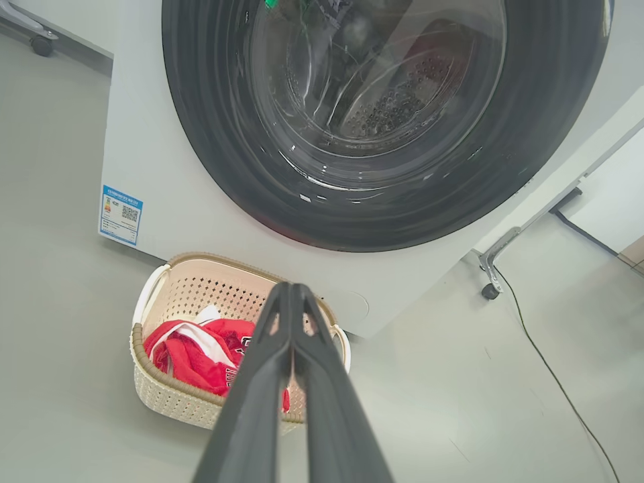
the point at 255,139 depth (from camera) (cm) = 41.9
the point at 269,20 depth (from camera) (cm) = 36.3
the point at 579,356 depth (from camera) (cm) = 127.0
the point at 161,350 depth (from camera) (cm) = 39.1
